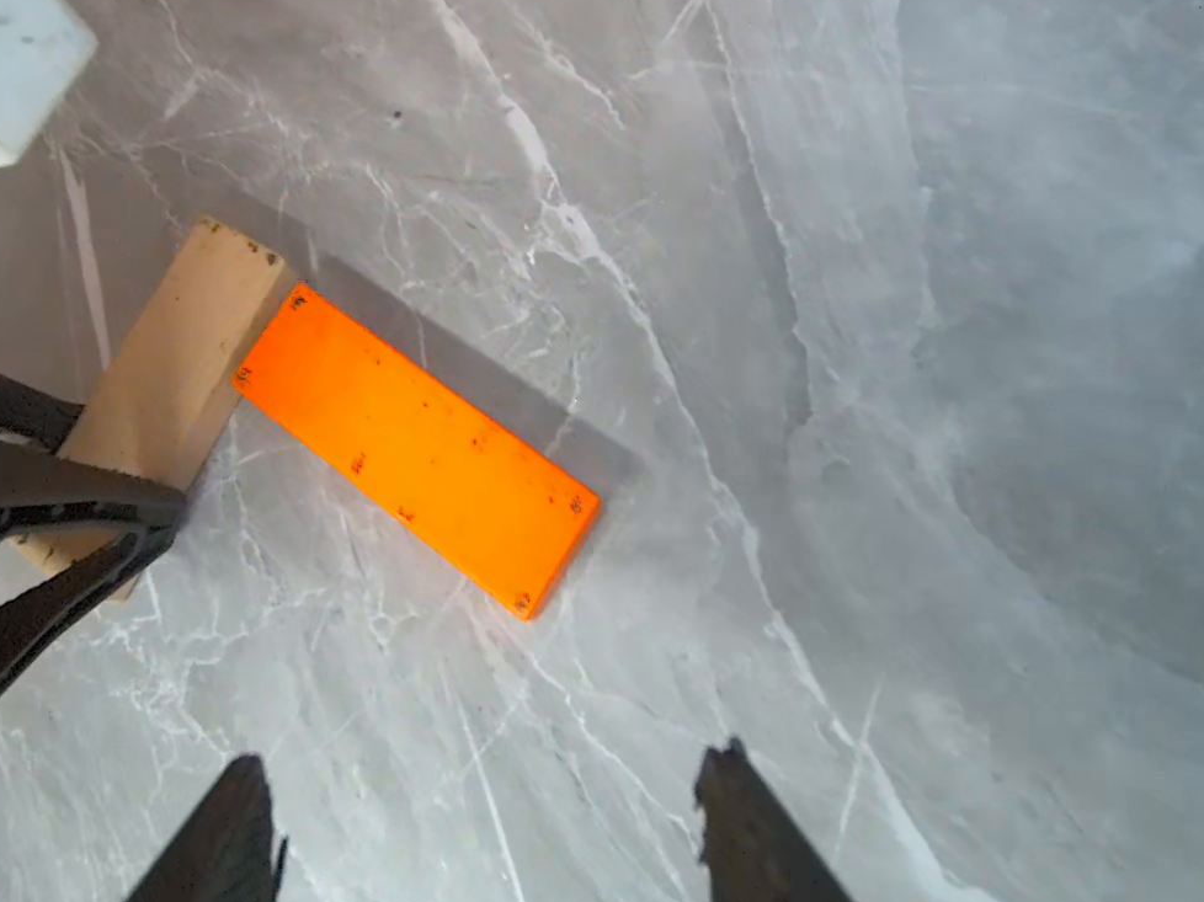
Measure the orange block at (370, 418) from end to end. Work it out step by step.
True span ≈ 8.8 cm
Edges: (260, 338), (566, 562)
Span in the image = √((566 − 260)² + (562 − 338)²) = 379 px
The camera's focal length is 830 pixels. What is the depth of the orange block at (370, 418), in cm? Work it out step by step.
Distance = focal length × true span ÷ span in the image = 830 × 8.8 ÷ 379 = 19.3 cm
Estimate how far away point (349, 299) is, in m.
0.22
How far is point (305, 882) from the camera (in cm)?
17.7
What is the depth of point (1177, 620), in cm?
16.0
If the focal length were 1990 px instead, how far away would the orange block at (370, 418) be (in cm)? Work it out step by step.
Distance = focal length × true span ÷ span in the image = 1990 × 8.8 ÷ 379 = 46.2 cm
